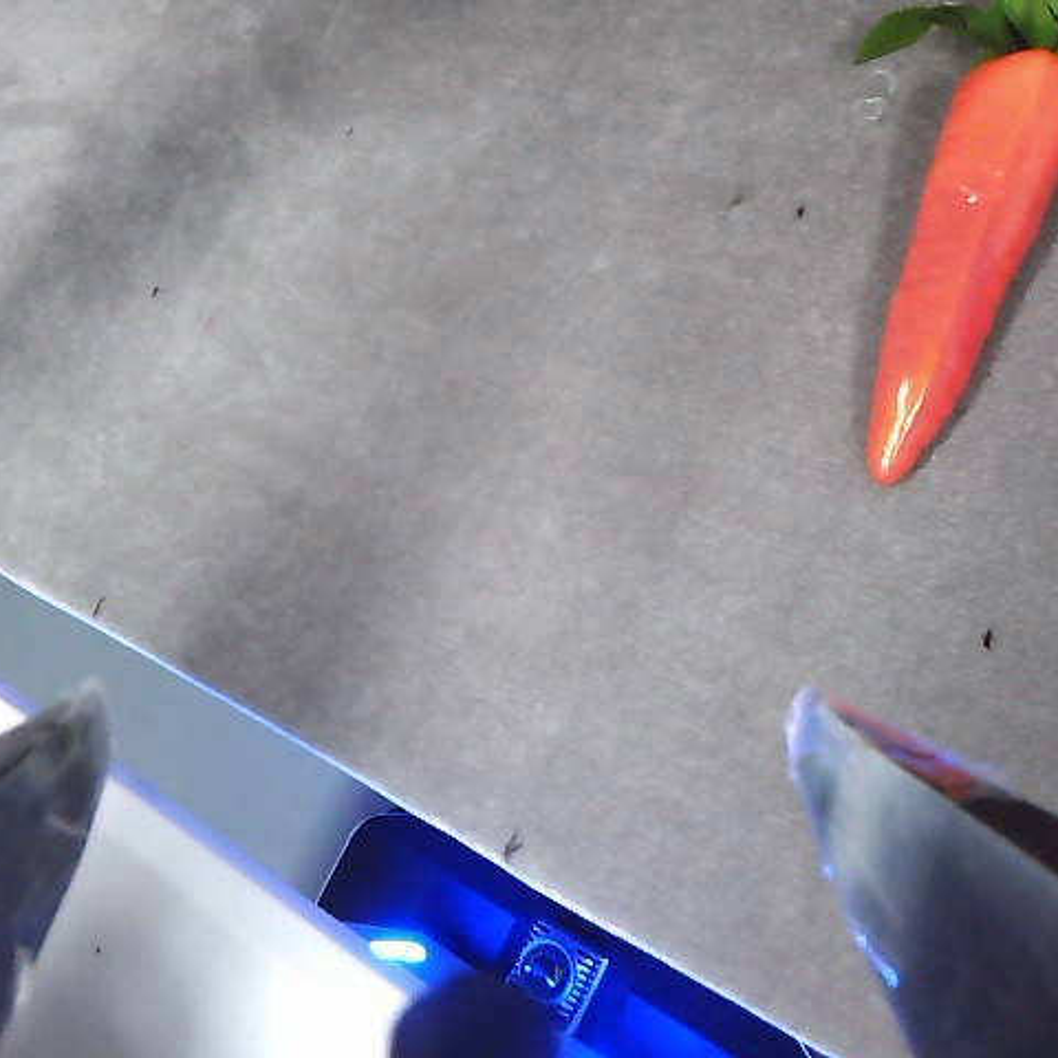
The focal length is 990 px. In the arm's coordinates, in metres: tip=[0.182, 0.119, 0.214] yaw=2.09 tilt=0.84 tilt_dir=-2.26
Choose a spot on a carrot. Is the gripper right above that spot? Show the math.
Carrot: pixel (1017, 109)
Going straight down, the gripper lands at: (694, 853)
Error right in the picture ≈ 0.123 m
Error up in the picture ≈ 0.209 m
Picture right, in the arm's axes = (cos(yaw), sin(yaw)) = (cos(2.09), sin(2.09)) = (-0.496, 0.868)
Picture up, in the arm's axes = (-sin(yaw), cos(yaw)) = (-0.868, -0.496)
Move = error right × picture right + error up × picture up = 0.123 × (-0.496, 0.868) + 0.209 × (-0.868, -0.496) = (-0.242, 0.003) m
Goal = tip + move = (0.182, 0.119) + (-0.242, 0.003) = (-0.060, 0.122) m
Length of the move = √((-0.242)² + 0.003²) = 0.242 m
Lined up (within 0.02 m)? 0.242 ≥ 0.02, so no
